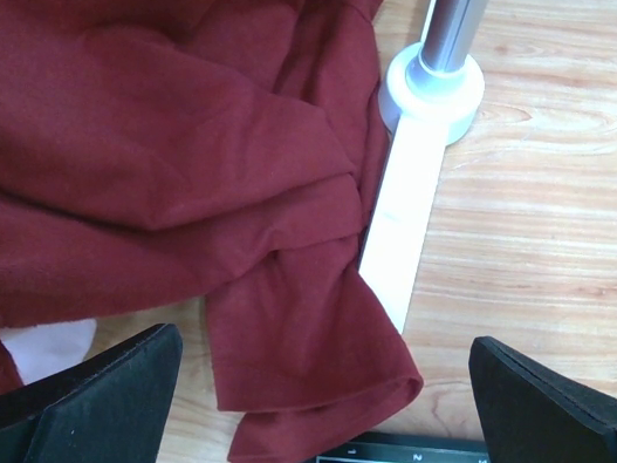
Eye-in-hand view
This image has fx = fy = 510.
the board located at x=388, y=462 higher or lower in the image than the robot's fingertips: lower
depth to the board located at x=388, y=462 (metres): 0.240
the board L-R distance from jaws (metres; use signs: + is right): +0.030
